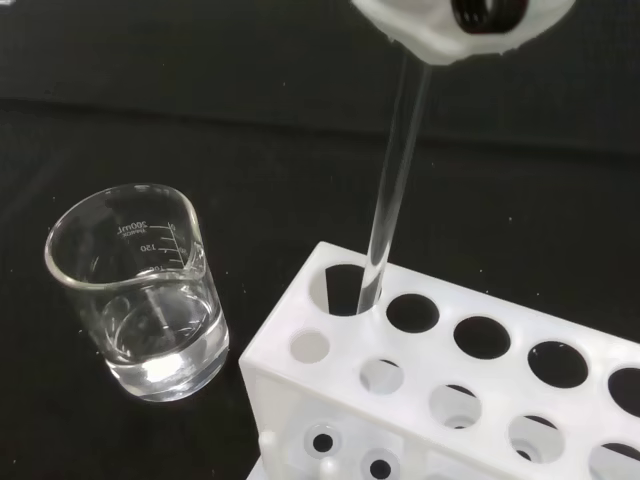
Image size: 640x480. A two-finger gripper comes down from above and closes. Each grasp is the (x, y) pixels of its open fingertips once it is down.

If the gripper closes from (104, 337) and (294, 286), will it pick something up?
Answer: No

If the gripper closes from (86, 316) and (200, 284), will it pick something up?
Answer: No

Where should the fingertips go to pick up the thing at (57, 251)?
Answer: [[44, 311], [225, 239]]

